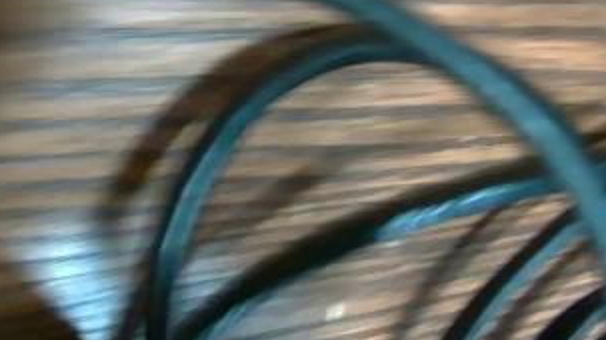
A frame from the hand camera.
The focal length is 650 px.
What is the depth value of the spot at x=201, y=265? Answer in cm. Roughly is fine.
roughly 9 centimeters
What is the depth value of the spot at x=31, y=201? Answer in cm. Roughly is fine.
roughly 8 centimeters
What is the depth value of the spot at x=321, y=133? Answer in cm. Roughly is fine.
roughly 9 centimeters
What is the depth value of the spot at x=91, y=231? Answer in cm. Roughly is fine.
roughly 8 centimeters
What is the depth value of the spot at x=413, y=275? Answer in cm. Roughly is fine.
roughly 12 centimeters
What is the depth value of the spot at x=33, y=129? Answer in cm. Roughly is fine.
roughly 7 centimeters
